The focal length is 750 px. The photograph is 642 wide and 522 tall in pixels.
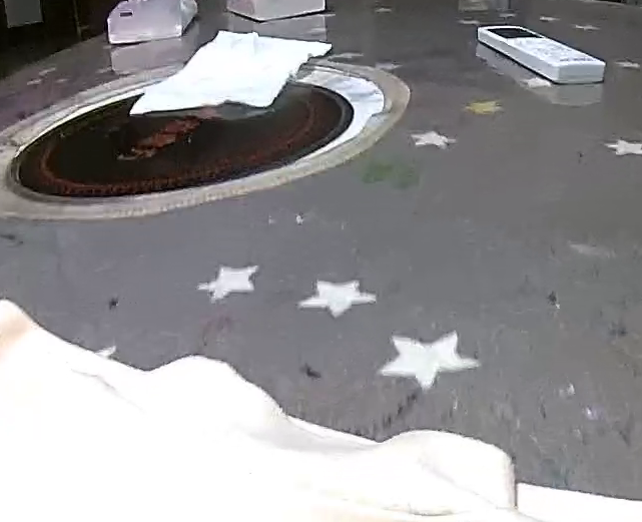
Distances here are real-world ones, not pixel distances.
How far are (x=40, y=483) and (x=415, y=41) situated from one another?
0.572 m

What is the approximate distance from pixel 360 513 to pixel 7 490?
0.097 metres

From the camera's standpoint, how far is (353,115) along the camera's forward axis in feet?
1.566

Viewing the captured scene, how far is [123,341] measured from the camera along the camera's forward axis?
0.881ft

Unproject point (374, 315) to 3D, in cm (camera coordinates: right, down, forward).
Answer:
(1.9, 1.9, 26.8)

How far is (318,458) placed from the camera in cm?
17.2

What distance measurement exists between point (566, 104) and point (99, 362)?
36.4cm

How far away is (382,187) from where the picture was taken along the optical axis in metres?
0.369

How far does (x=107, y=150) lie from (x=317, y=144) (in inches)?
5.77

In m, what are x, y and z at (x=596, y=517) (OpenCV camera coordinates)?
(0.060, 0.057, 0.151)

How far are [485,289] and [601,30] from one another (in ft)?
1.750

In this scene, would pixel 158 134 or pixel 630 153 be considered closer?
pixel 630 153

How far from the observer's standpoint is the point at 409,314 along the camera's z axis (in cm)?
26.6

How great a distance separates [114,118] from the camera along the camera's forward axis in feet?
1.766

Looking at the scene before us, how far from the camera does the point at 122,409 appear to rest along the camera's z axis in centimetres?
20.1

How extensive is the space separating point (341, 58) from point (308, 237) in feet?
1.110

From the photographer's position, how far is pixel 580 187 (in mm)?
353

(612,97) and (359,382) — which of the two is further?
(612,97)

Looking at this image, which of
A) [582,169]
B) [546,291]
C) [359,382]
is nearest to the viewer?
[359,382]

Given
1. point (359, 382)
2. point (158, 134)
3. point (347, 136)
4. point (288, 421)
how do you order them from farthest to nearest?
point (158, 134) → point (347, 136) → point (359, 382) → point (288, 421)

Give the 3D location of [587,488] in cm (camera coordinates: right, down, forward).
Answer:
(7.0, 6.1, 18.3)

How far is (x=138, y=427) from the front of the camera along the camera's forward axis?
19.3 cm
